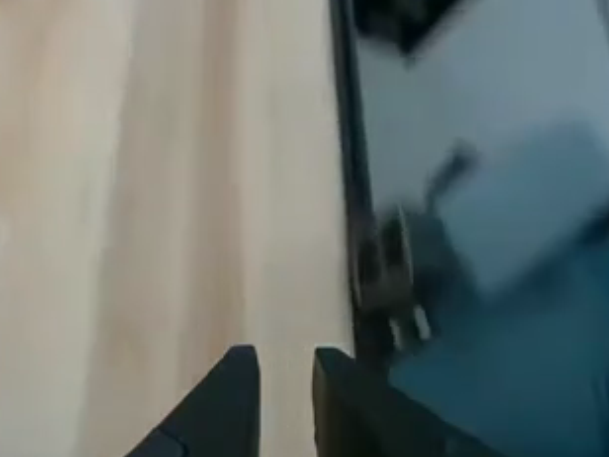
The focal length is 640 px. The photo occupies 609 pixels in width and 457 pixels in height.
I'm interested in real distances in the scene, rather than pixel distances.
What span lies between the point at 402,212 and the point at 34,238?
191 millimetres

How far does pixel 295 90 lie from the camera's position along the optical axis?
0.430m

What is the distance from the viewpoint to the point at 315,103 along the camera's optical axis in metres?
0.433

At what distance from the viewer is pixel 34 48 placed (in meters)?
0.344

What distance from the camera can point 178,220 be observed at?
338 mm

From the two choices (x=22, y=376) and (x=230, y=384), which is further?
(x=22, y=376)

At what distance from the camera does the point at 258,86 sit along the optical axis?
41.5 cm

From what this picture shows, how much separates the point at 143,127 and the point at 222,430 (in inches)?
12.00

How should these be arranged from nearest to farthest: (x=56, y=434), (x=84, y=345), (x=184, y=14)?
(x=56, y=434)
(x=84, y=345)
(x=184, y=14)

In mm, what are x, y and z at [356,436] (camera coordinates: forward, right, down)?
(80, 6, 26)

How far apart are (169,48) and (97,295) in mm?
173

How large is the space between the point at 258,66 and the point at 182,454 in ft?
1.248

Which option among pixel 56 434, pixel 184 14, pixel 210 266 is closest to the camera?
pixel 56 434

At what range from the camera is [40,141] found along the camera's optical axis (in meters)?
0.319

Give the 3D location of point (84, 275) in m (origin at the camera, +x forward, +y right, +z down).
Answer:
(0.296, -0.106, 0.023)

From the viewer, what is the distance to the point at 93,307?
0.292 meters

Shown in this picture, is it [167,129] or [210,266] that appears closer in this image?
[210,266]

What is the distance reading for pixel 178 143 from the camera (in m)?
0.363

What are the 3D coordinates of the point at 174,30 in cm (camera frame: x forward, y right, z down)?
(40.2, -8.3, -12.4)

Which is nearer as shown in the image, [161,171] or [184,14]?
[161,171]

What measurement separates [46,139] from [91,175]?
0.097ft

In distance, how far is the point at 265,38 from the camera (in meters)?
0.440

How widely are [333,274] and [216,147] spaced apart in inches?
3.94
